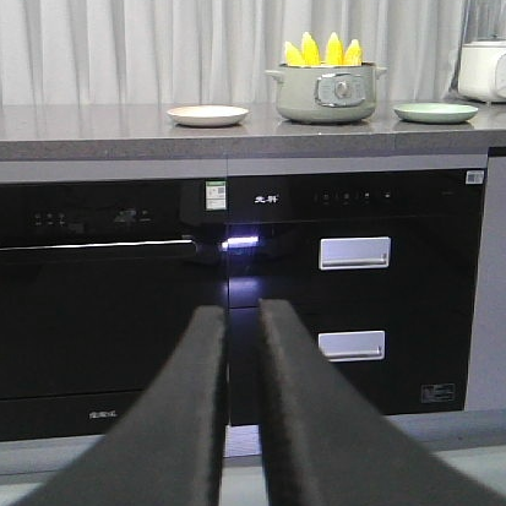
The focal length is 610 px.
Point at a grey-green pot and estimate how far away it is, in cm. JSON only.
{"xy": [326, 94], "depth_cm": 138.3}
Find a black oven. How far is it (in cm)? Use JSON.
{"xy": [82, 292], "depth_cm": 135.2}
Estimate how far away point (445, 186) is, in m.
1.384
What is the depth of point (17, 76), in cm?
185.1
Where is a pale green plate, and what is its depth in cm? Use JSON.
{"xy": [436, 112], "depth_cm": 154.8}
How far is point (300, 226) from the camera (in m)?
1.375
